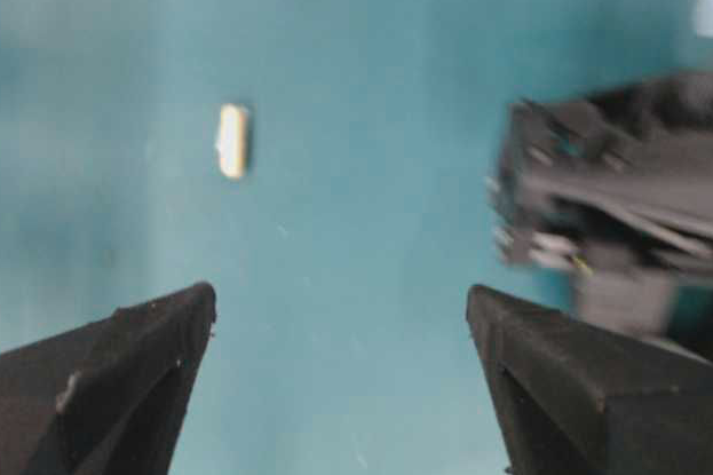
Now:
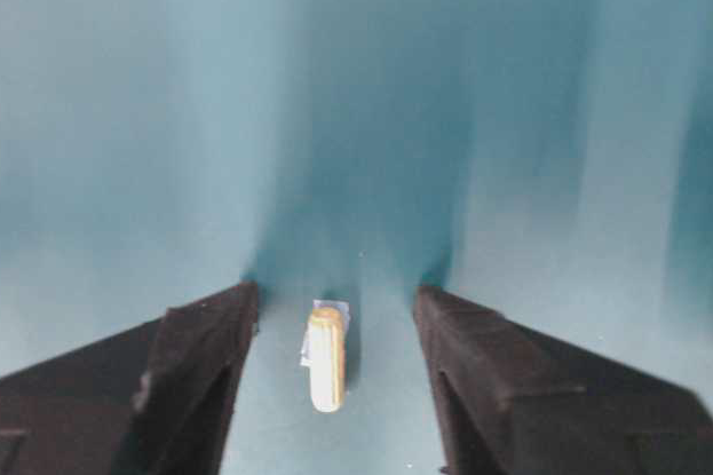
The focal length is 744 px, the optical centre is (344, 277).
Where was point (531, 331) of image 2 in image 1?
on the gripper
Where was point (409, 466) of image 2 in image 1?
[283, 232]
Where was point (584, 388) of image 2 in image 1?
on the gripper
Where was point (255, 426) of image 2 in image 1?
[185, 195]
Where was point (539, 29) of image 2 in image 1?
out of view
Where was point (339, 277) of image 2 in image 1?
[247, 90]
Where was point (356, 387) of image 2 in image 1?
[253, 169]
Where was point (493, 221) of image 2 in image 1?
[340, 60]
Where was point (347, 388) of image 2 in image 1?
[247, 170]
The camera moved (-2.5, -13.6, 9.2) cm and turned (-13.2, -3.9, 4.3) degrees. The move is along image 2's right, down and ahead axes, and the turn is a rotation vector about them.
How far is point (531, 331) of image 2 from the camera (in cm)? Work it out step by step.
Same point in image 1: it moves with the camera, so can't triangulate
Estimated depth ≈ 11.7 cm
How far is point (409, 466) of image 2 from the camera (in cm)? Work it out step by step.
Same point in image 1: (283, 232)
Lens distortion: small
Without the rotation = (283, 232) rotated by (13.2, 3.9, -4.3) degrees = (323, 58)
Disparity in y = 58 - 466 = -408 px
Pixels from centre = 58 - 277 = -219 px
Depth = (focal length · move down - pixels from centre · move ahead) / disparity = (744 · (-13.6) - (-219) · 9.2) / (-408) = (-10118.4 - (-2014.8)) / (-408) = -8103.6 / (-408) = 19.9 cm
